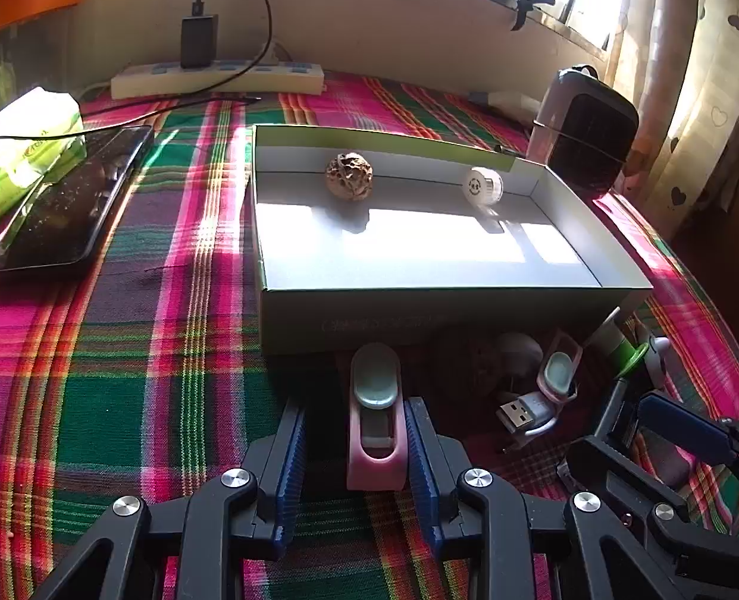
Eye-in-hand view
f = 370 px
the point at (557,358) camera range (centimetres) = 14.5
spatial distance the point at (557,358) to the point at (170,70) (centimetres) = 45.9
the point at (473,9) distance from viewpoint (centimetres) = 43.4
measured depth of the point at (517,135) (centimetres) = 46.9
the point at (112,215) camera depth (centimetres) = 17.3
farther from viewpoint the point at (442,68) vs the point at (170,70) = point at (442,68)
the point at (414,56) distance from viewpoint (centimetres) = 48.8
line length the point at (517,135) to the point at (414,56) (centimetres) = 20.5
